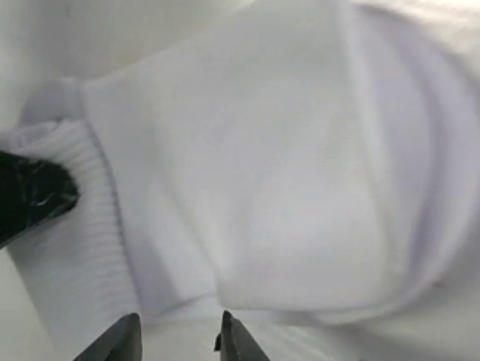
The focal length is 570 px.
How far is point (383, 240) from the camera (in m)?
0.147
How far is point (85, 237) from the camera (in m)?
0.206
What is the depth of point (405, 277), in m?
0.147
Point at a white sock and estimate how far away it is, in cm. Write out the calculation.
Position in the image: (282, 165)
Edges: (189, 39), (299, 312)
Span in the image = sqrt((299 - 189)^2 + (312 - 39)^2) = 294 px
Actual span ≈ 8.7 cm
Distance from the camera = focal length * actual span / span in the image = 570 * 8.7 / 294 = 16.9 cm
